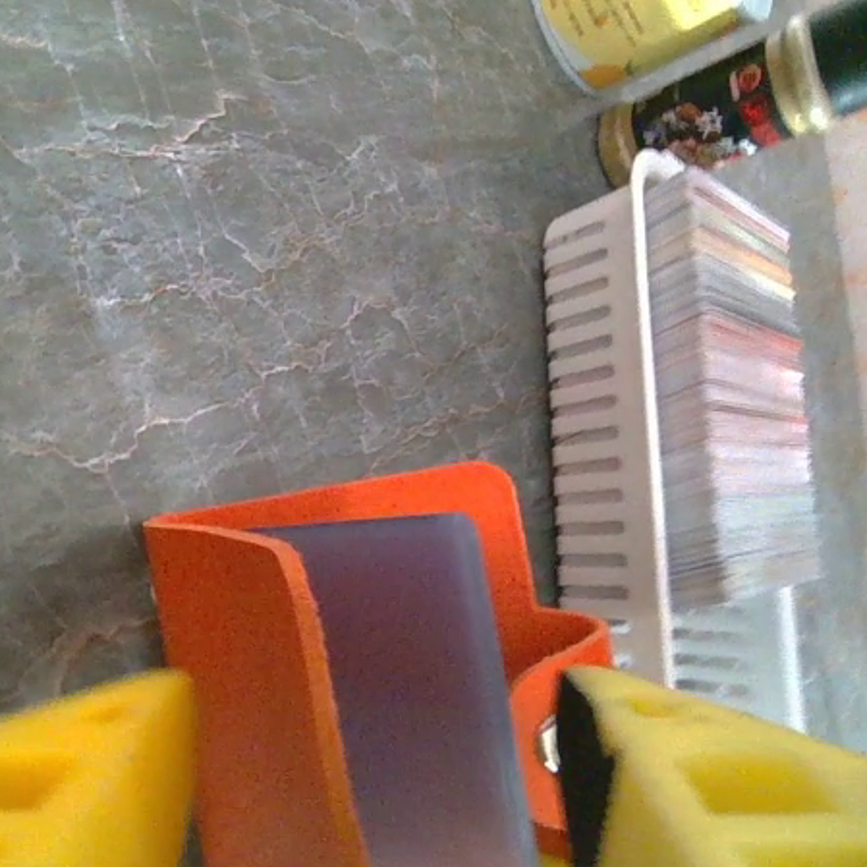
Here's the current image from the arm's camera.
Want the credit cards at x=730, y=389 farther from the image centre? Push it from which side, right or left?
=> left
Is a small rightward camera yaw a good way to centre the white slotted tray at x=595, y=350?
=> yes
